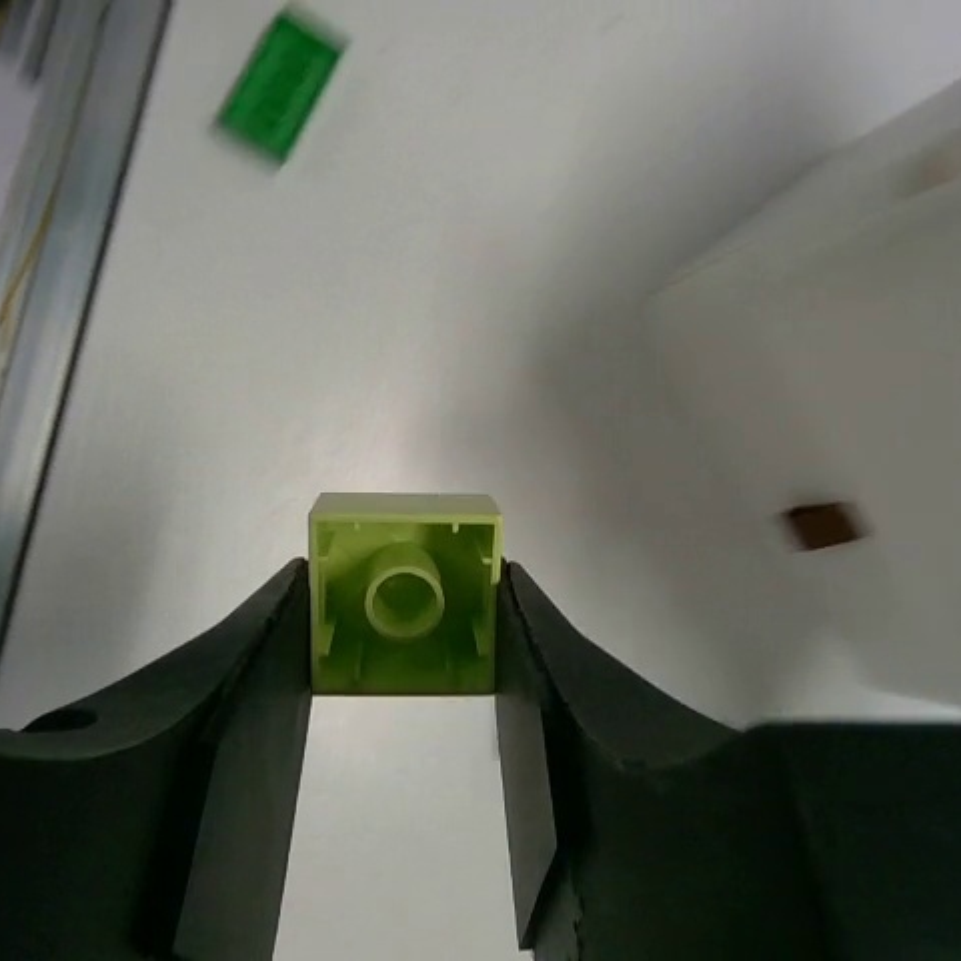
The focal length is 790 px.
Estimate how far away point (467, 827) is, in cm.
35.6
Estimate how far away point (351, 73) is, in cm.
36.2
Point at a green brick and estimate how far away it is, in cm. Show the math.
Position in the image: (273, 99)
Edges: (249, 66), (315, 103)
Size in the image = √((315 − 249)² + (103 − 66)²) = 76 px
True size ≈ 3.1 cm
Distance from the camera = focal length × true size ÷ size in the image = 790 × 3.1 ÷ 76 = 32.2 cm
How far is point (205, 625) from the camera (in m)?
0.324
